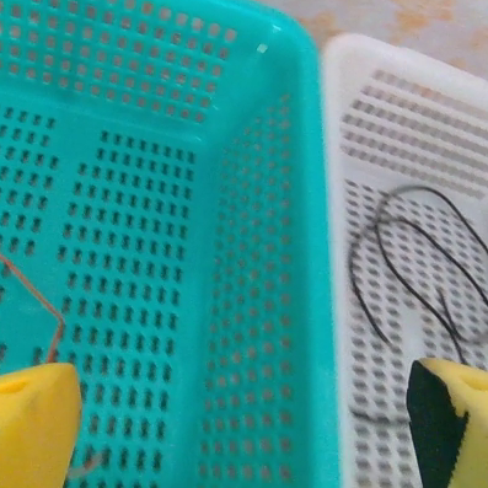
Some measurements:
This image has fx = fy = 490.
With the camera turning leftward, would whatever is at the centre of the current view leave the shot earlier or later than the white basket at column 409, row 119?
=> later
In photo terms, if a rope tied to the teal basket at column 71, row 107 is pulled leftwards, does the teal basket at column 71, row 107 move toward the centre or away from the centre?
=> away from the centre
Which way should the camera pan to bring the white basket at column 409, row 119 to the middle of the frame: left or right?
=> right
